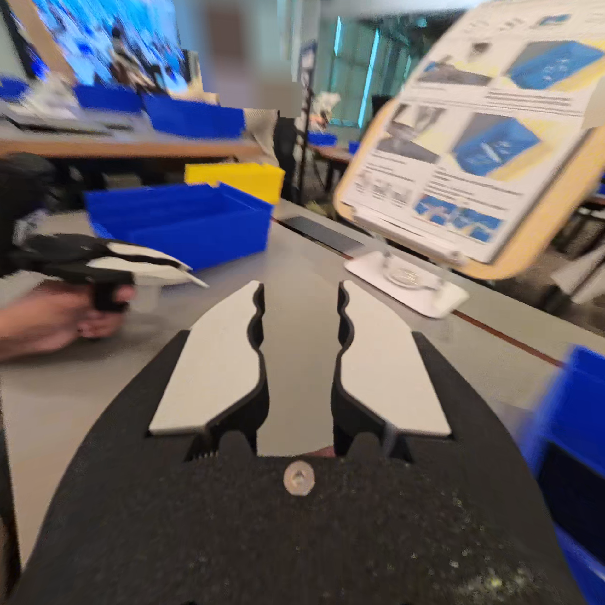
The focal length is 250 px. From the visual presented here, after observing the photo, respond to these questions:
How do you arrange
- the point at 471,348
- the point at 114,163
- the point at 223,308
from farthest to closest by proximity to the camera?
the point at 114,163 > the point at 471,348 > the point at 223,308

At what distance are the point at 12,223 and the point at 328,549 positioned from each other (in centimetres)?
34.4

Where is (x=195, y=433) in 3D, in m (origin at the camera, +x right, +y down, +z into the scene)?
(-0.026, 0.032, 0.061)

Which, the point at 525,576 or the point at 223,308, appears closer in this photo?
the point at 525,576

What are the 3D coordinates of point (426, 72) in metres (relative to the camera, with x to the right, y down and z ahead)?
(0.216, -0.403, 0.443)

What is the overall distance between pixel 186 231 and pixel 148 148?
0.47 meters

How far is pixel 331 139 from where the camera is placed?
288.7cm

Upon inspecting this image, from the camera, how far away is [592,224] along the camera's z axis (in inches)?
146.30

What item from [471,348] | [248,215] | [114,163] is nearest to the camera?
[471,348]

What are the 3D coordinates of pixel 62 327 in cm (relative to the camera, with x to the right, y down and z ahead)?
(-27.3, 2.9, 28.8)

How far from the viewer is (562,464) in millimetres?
197

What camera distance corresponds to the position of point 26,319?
25.7cm

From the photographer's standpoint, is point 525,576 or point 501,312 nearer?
point 525,576

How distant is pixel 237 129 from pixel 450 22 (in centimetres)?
546.4

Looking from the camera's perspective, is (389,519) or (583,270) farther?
(583,270)

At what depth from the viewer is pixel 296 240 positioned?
66.4cm

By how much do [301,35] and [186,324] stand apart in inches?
274.37

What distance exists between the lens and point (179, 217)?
605 millimetres

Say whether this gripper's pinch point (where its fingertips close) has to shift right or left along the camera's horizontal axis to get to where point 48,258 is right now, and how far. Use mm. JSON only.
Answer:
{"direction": "left", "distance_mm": 244}

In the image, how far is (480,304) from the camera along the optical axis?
1.696 feet

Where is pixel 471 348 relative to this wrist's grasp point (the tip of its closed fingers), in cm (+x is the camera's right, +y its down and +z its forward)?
(27.1, 8.3, 26.3)

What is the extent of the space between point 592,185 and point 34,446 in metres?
0.66

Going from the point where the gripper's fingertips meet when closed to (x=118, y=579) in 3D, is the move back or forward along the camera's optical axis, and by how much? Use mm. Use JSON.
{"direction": "back", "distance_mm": 106}

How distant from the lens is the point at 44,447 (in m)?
0.23

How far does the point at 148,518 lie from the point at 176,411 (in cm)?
2.4

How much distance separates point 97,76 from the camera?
2.70 meters

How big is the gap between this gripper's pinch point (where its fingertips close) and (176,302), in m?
0.34
